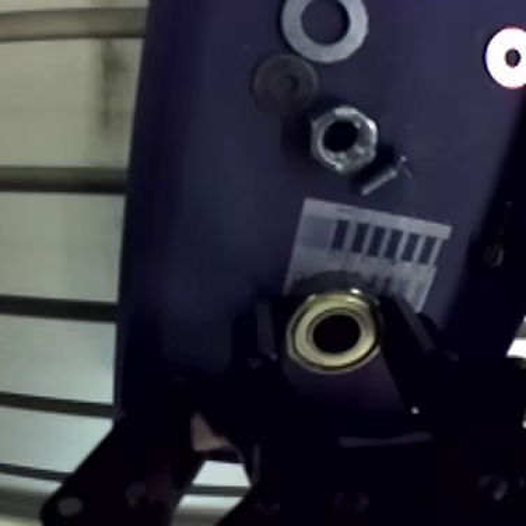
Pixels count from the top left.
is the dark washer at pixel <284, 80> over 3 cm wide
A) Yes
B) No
B
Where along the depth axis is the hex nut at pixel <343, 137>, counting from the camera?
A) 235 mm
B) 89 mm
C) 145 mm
C
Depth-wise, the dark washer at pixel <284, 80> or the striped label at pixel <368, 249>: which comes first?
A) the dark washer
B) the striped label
A
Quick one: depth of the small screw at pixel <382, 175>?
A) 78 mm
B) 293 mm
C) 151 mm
C
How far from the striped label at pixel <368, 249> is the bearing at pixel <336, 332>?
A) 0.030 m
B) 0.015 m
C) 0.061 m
A
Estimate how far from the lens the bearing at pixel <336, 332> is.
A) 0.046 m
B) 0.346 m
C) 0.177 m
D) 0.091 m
C
